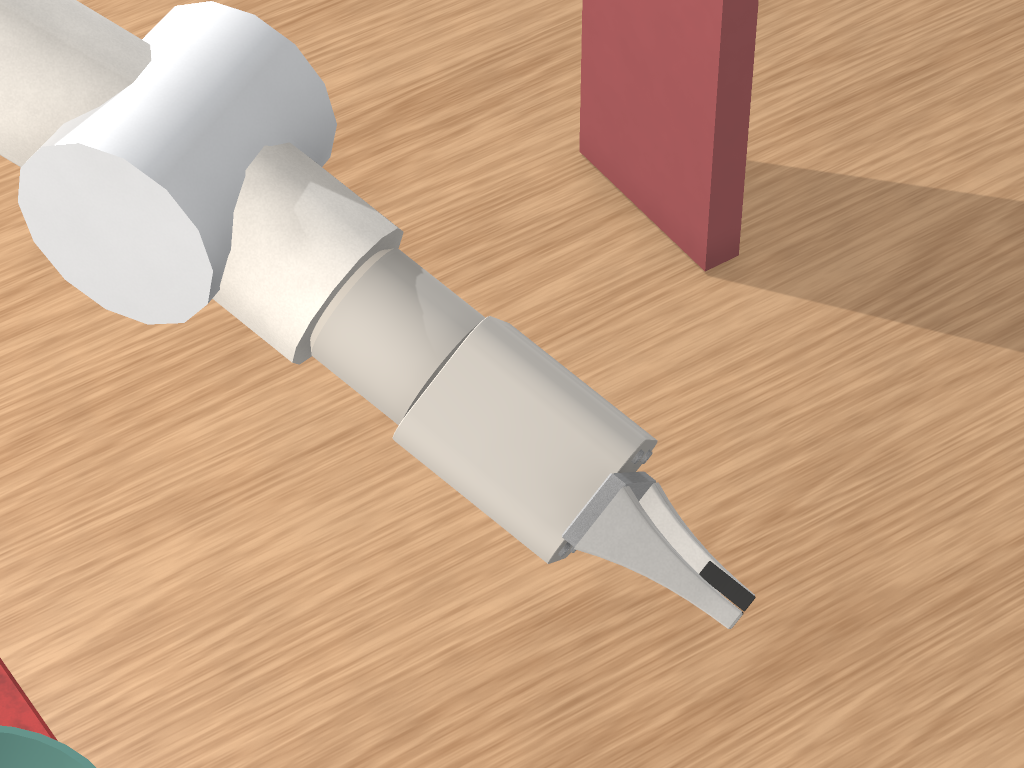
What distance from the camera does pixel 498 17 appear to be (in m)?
2.614

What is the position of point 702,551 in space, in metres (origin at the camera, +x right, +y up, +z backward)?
(0.062, -0.055, -0.910)

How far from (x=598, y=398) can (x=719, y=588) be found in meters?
0.087

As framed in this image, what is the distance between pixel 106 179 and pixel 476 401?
5.19 inches

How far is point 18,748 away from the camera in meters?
1.005

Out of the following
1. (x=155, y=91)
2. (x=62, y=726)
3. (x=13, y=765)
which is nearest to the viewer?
(x=155, y=91)

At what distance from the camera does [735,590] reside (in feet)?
2.976

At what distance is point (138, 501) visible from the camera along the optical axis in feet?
7.186

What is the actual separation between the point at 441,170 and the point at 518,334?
1.603 meters

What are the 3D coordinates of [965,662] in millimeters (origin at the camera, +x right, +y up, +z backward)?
(340, -209, -2077)

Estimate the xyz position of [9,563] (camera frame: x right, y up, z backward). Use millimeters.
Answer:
(-389, -139, -2146)

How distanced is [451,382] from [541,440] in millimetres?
33

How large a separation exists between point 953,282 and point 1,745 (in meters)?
1.484

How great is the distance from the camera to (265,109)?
0.870 m

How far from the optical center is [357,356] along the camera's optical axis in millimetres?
860

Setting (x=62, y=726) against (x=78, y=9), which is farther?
(x=62, y=726)

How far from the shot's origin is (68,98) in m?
0.857

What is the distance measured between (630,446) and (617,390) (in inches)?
56.69

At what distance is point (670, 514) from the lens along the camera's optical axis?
2.990ft

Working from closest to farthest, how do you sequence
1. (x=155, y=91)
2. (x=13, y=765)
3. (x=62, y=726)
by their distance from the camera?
(x=155, y=91)
(x=13, y=765)
(x=62, y=726)

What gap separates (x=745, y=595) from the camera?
907 mm

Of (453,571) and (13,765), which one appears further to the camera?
(453,571)

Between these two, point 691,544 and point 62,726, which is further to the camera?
point 62,726
